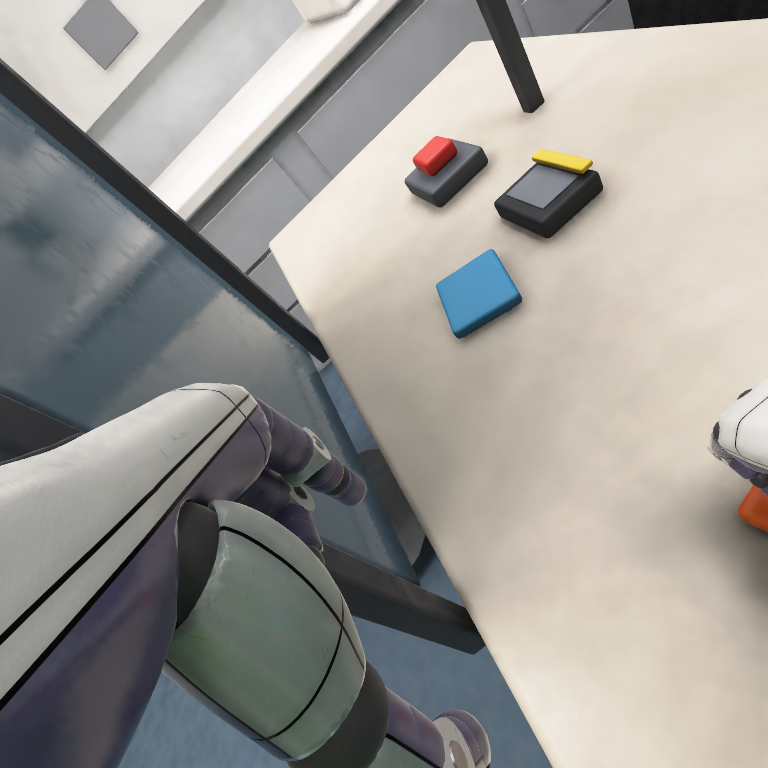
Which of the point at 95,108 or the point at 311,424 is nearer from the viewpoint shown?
the point at 311,424

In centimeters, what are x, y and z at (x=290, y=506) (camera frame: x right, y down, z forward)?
(-3.2, 4.2, 15.8)

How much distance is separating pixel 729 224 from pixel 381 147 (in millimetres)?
822

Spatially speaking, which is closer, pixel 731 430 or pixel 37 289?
pixel 731 430

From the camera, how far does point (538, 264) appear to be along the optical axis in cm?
55.6

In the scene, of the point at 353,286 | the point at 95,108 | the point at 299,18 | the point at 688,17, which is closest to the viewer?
the point at 353,286

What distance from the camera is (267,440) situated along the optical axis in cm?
11.7

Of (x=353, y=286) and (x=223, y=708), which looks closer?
(x=223, y=708)

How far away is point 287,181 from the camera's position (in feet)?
5.512

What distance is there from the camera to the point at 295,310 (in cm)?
196.5

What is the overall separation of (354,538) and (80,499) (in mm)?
355

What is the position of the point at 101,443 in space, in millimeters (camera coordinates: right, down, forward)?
(-48, 10, 78)

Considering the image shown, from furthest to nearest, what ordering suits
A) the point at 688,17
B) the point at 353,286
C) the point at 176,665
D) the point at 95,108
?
1. the point at 95,108
2. the point at 688,17
3. the point at 353,286
4. the point at 176,665

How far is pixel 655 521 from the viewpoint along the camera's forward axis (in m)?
0.339

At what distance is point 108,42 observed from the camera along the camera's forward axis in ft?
7.013

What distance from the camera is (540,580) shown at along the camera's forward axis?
1.195 feet

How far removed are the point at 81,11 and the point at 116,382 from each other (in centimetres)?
270.9

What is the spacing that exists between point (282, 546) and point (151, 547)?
0.024 metres

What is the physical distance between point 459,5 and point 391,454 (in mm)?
1754

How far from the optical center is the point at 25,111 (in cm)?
53.2

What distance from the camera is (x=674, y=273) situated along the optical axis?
44.0 cm

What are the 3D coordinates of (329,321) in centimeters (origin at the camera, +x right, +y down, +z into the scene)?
(-9.3, -10.6, 77.9)

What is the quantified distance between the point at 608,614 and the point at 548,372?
0.735 ft
